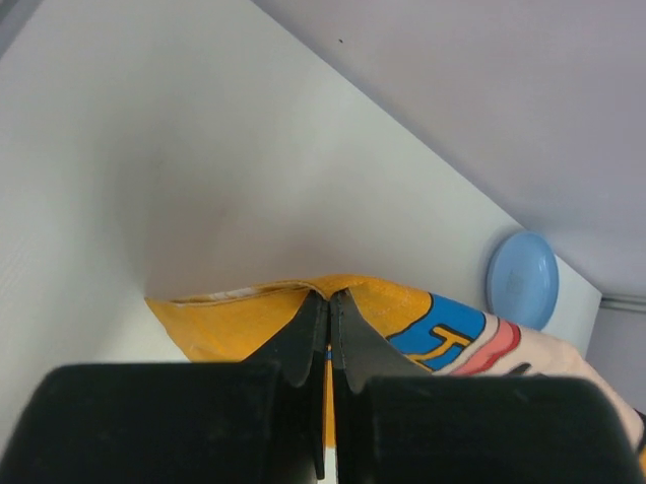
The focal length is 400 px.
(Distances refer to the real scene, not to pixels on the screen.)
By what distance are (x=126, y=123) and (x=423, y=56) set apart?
35.0 centimetres

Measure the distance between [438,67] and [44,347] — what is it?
534mm

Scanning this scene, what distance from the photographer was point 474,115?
532 millimetres

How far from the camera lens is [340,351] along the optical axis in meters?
0.084

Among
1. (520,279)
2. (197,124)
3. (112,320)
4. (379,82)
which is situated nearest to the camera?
(112,320)

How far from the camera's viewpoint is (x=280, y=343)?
0.291ft

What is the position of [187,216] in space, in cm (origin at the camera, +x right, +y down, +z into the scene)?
(-15.7, -2.9, 46.1)

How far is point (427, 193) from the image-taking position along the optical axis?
63.7 cm

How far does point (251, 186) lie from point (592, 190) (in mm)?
492

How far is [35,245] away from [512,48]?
0.527m

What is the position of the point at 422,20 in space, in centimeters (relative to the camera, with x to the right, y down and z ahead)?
(10.8, -24.1, 42.7)

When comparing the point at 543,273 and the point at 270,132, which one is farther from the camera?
the point at 543,273

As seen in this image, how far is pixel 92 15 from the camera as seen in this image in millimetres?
416

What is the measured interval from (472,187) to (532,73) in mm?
276

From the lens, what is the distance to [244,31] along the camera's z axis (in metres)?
0.493

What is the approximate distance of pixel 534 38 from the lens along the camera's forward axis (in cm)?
39.0

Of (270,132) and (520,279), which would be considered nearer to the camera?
(270,132)

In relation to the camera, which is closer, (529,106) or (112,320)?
(112,320)

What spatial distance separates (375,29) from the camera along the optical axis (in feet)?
1.533

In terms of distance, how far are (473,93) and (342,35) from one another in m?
0.181

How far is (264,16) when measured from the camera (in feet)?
1.665

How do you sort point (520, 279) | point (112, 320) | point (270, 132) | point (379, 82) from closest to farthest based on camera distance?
point (112, 320) < point (270, 132) < point (379, 82) < point (520, 279)

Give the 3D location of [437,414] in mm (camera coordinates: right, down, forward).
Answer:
(9, 14, 31)
